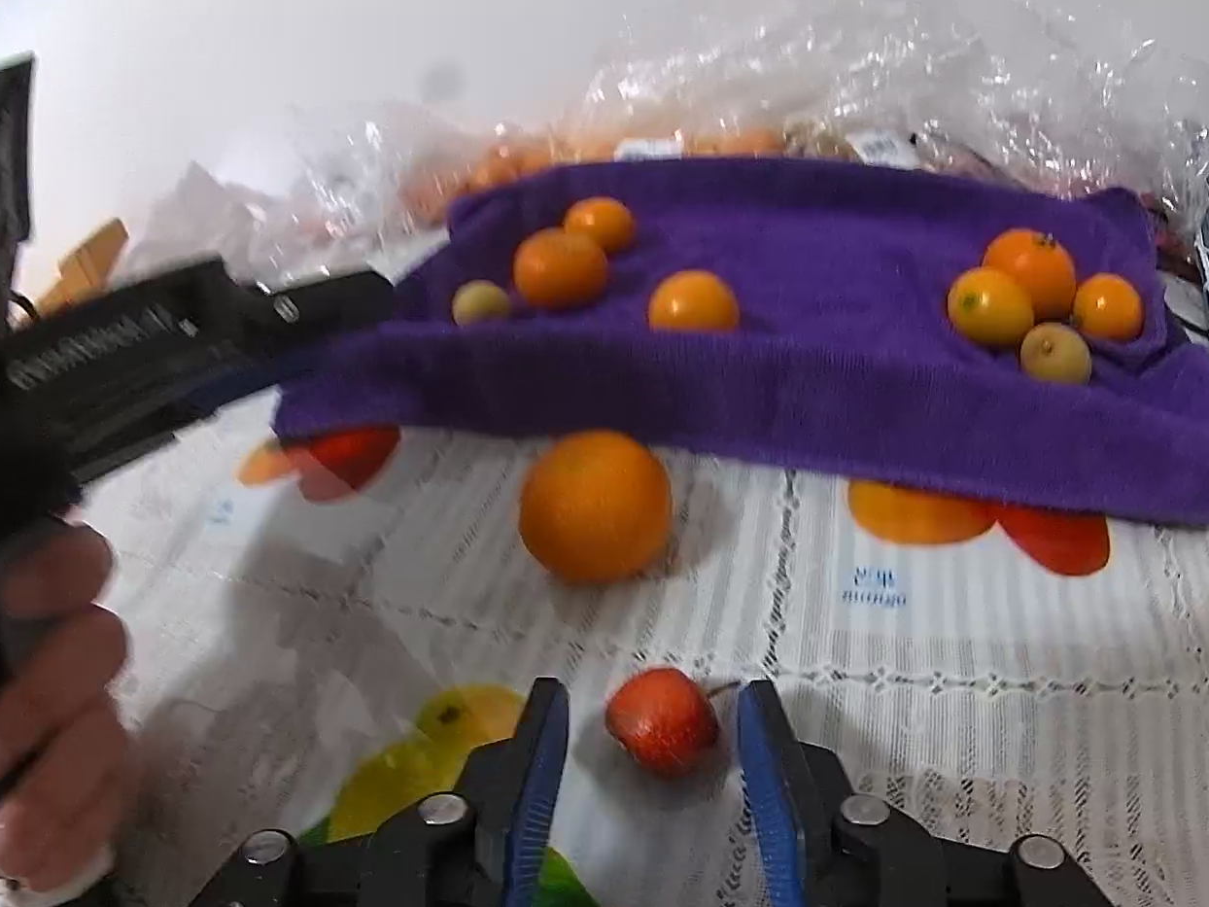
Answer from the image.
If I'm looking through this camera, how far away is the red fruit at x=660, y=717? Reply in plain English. The red fruit at x=660, y=717 appears at a camera distance of 11.3 cm.
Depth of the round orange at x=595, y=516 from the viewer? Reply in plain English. From the viewpoint of this photo, the round orange at x=595, y=516 is 14.5 cm away.
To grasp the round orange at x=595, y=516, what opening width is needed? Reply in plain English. To fit around the round orange at x=595, y=516, the fingers should spread 3.8 cm.
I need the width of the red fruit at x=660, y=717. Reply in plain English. The red fruit at x=660, y=717 measures 2.2 cm across.
